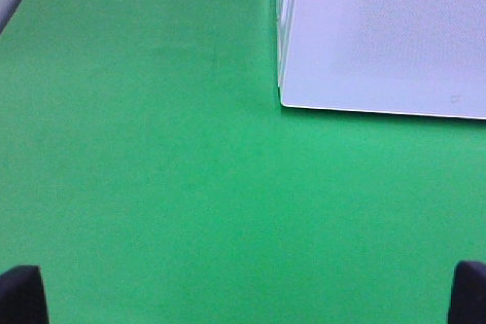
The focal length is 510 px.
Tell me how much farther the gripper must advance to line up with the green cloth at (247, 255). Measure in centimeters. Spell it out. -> Twenty-seven centimetres.
